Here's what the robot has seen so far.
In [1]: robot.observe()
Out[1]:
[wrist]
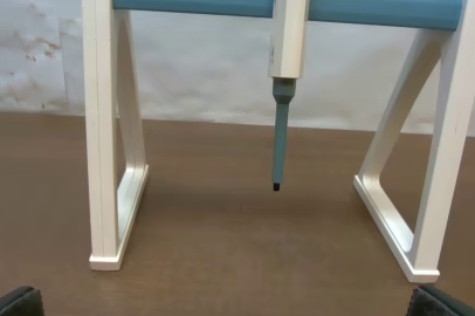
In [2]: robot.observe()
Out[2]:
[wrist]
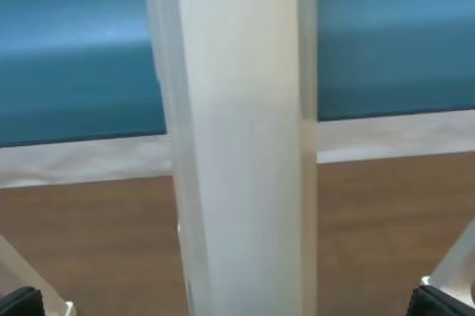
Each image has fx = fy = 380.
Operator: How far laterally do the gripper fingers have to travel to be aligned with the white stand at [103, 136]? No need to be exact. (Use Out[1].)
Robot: 0.10 metres to the left
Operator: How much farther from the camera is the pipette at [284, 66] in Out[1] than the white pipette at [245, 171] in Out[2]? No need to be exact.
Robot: 0.20 metres
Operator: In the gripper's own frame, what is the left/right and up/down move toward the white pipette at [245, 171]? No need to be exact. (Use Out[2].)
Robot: 0.00 metres to the right; 0.04 metres up
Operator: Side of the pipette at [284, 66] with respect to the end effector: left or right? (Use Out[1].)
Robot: Right
